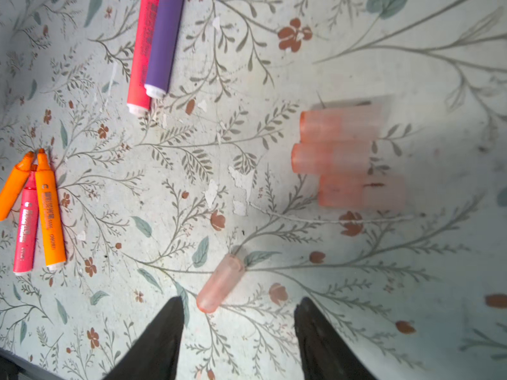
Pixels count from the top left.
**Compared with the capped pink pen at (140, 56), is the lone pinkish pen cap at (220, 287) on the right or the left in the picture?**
right

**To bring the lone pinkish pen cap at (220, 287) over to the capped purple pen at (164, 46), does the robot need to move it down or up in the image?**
up

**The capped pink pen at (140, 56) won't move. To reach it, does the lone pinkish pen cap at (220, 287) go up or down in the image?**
up

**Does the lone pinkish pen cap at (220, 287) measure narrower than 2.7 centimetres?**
Yes

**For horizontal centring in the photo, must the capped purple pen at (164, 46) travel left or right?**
right

